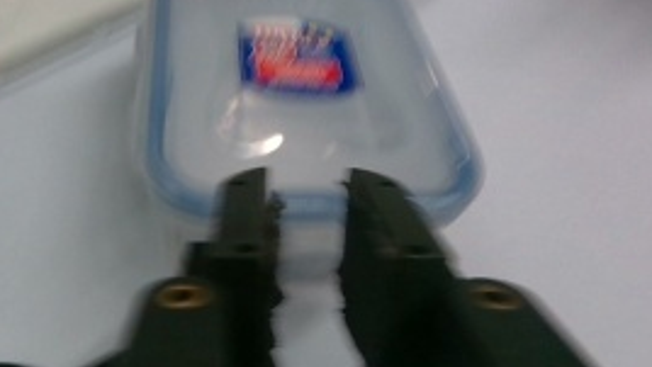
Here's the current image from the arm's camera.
(1) i need the depth for the point at column 232, row 142
No need to be exact.
Solution: 14 centimetres
(2) Say the depth of the point at column 137, row 232. No need to be exact.
Solution: 17 centimetres
(3) What's the camera depth reading for the container near column 302, row 76? No need to be exact.
Solution: 16 centimetres
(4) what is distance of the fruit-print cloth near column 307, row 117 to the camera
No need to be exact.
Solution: This image doesn't seem to have a fruit-print cloth in it.
